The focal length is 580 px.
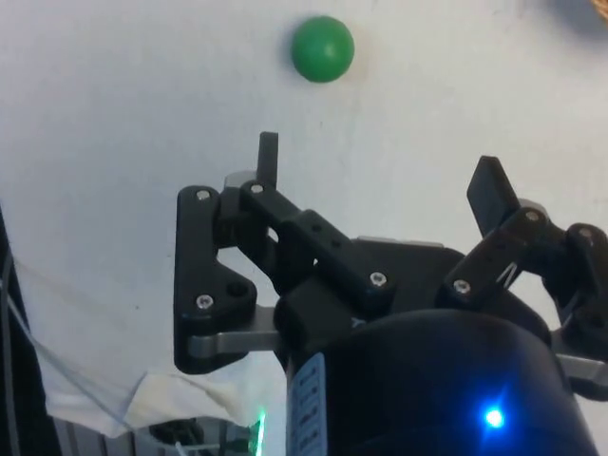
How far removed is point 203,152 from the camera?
483 millimetres

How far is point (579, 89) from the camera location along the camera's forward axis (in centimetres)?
42.9

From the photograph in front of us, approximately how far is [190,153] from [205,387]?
0.315 meters

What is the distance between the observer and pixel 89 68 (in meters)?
0.442

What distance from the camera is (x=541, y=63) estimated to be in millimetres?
418

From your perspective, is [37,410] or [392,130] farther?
[37,410]

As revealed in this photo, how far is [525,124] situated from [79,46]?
0.342 metres

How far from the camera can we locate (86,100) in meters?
0.459

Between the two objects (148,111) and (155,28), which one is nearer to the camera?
(155,28)

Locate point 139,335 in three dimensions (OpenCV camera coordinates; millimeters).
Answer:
(-182, 107, 635)

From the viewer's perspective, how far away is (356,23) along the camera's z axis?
408 millimetres

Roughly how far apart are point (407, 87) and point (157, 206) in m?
0.242

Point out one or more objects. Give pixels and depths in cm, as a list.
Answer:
- ball [322, 47]: 38.0 cm

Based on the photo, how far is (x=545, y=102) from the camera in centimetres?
43.7

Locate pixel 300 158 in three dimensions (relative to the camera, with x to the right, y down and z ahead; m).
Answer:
(-0.004, -0.067, 0.480)

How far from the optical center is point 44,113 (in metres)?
0.469

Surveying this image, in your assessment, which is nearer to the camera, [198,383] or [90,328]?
[90,328]

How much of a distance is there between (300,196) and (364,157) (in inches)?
2.63
